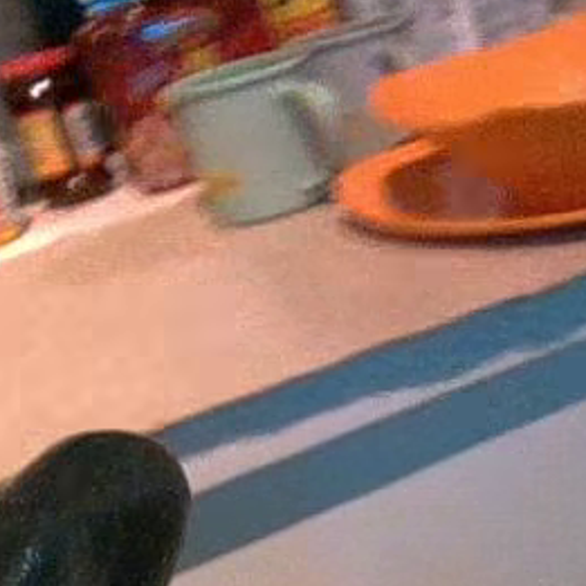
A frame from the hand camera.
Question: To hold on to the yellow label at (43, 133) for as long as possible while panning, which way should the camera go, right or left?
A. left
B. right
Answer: A. left

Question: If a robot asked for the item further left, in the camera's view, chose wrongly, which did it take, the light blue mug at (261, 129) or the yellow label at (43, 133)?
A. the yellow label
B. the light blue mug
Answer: B. the light blue mug

